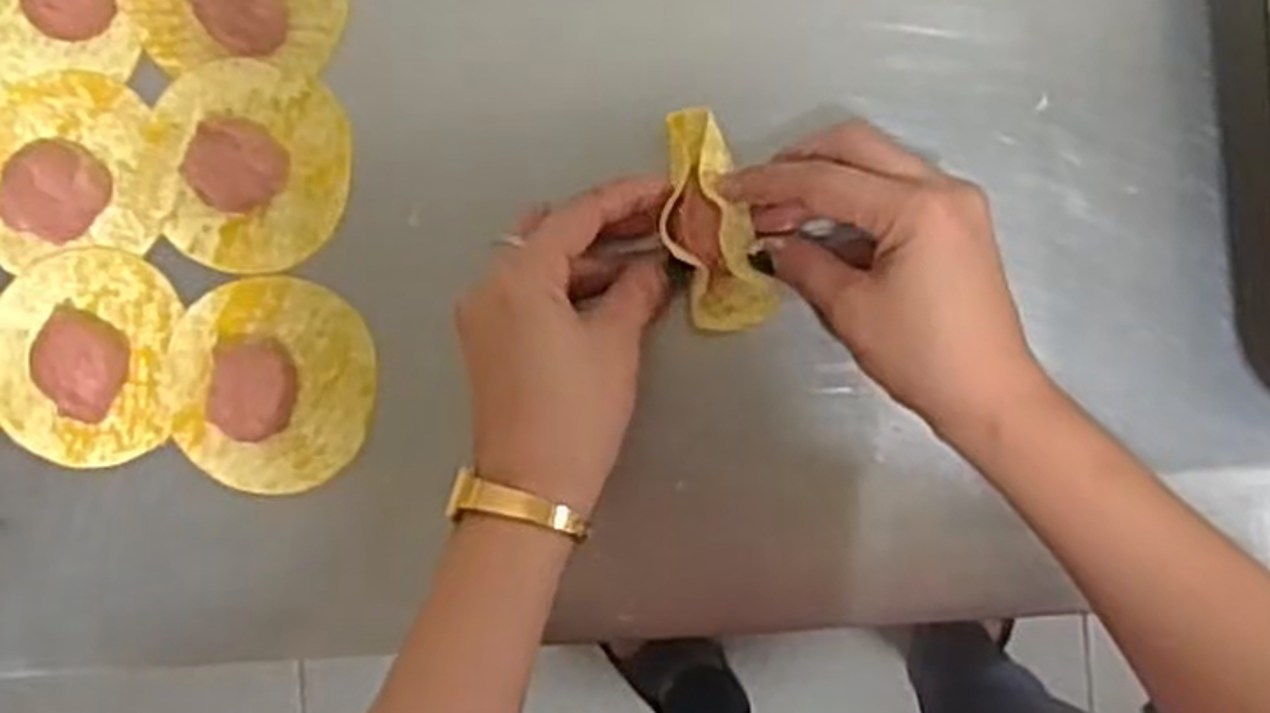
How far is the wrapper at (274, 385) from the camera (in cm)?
49.6
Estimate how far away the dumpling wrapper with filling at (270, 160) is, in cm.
49.9
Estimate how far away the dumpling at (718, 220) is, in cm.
48.5
